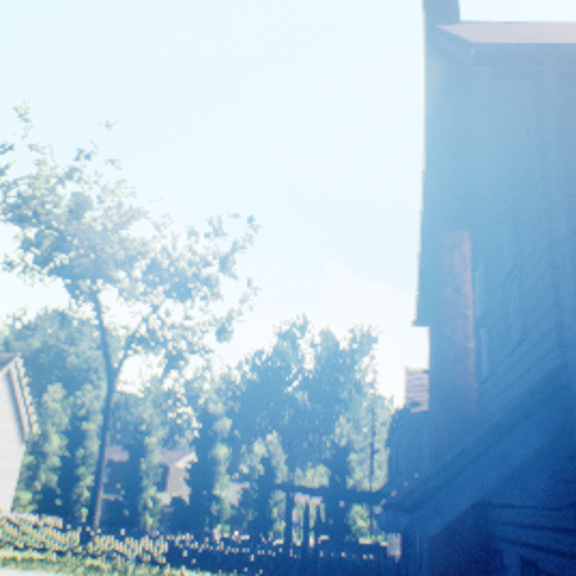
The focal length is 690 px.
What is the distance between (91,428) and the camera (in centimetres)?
6098

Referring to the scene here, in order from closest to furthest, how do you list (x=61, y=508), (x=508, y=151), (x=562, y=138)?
(x=562, y=138) → (x=508, y=151) → (x=61, y=508)

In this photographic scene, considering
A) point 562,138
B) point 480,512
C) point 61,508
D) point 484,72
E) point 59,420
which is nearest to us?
point 562,138

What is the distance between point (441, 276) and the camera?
1082 centimetres

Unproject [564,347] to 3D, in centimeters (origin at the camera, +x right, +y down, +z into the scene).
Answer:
(225, 41, 585)

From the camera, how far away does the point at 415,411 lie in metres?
21.5

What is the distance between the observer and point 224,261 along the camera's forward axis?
46.6 meters

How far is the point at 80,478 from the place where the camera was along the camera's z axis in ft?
198

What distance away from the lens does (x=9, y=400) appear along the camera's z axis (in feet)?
162

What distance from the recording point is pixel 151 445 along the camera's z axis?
199 feet

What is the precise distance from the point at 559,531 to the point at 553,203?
8.62 feet

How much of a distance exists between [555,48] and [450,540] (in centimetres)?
624

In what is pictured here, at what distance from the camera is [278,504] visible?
192ft

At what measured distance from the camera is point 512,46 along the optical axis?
20.1ft

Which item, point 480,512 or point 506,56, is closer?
point 506,56

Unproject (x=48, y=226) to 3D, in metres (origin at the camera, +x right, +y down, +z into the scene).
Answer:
(-14.84, -4.14, 42.46)

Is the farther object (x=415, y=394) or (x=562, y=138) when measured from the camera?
(x=415, y=394)

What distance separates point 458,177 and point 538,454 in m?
6.27

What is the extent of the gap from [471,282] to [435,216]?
3.93ft

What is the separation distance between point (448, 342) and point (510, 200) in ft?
11.7

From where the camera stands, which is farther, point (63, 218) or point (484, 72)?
point (63, 218)

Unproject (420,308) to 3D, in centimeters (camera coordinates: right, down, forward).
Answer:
(301, 28, 1613)

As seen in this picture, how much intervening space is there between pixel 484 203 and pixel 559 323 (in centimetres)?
384
